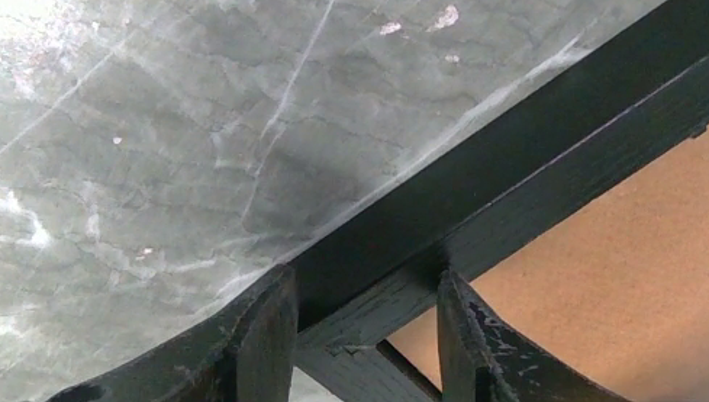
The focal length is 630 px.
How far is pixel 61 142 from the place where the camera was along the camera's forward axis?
13.7 centimetres

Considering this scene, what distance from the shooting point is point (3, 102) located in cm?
13.0

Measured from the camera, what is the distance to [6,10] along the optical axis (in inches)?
4.76

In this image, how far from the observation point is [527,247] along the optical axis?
0.168 meters

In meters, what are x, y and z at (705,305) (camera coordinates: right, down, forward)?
(0.118, 0.035, 0.203)

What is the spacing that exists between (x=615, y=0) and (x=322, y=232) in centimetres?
9.2

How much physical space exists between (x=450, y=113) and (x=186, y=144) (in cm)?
6.3

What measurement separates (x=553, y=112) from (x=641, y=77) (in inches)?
0.86

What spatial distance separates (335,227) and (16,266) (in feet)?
0.251

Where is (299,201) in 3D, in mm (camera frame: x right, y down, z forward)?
(-14, 0, 158)

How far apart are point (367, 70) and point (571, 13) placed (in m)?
0.051

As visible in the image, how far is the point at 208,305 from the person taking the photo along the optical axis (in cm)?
17.0

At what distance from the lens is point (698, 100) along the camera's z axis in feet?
0.477

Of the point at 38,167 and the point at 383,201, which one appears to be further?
the point at 383,201

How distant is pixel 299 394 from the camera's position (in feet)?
0.652

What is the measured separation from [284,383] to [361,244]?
0.040 metres

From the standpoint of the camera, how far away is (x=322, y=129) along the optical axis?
149 mm

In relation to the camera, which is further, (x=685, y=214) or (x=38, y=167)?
(x=685, y=214)

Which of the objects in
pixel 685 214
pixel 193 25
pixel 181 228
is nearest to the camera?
pixel 193 25

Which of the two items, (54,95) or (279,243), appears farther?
(279,243)

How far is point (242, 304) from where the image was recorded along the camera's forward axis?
0.117 meters

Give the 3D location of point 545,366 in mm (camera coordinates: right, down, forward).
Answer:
(27, 23, 87)

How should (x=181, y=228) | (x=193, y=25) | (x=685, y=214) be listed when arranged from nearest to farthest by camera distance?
(x=193, y=25) < (x=181, y=228) < (x=685, y=214)
